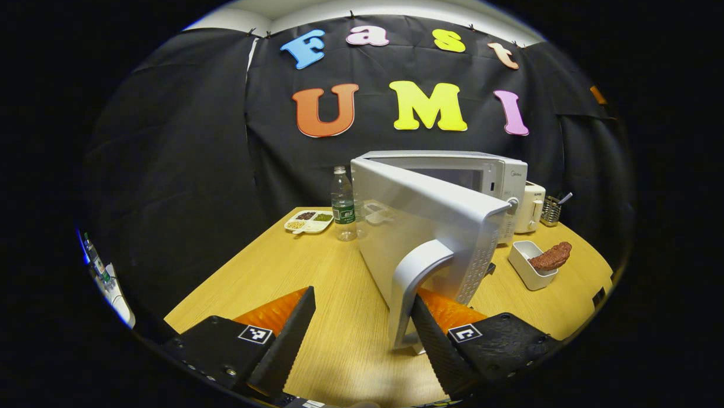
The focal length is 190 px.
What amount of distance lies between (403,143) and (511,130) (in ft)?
1.90

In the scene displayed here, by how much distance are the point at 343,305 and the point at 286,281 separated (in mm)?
139

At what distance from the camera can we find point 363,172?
0.980 ft

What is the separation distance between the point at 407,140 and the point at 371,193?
59.5cm

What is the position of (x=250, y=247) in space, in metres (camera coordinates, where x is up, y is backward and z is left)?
(-0.141, -0.464, 0.324)

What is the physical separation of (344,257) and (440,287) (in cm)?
32.7

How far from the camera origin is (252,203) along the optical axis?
76.9 cm

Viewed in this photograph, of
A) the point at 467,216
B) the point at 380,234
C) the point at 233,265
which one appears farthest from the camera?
the point at 233,265

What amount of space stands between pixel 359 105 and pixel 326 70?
11.05 inches

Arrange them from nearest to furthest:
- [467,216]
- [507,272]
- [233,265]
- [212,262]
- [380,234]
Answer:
1. [467,216]
2. [380,234]
3. [507,272]
4. [233,265]
5. [212,262]

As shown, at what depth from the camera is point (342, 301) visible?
286 mm

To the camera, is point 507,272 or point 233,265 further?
point 233,265

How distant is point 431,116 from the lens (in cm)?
71.2

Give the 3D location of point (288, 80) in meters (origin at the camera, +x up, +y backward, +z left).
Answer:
(0.670, -0.665, 0.353)

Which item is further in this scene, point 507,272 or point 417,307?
point 507,272

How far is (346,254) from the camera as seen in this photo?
1.444ft

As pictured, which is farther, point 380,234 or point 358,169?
point 358,169

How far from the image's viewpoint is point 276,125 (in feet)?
2.38

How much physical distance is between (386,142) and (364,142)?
0.09 metres

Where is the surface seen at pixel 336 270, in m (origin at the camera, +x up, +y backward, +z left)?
(-0.162, -0.379, 0.056)

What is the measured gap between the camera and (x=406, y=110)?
28.25 inches

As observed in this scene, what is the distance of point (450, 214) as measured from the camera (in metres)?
0.11

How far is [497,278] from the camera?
0.924 feet
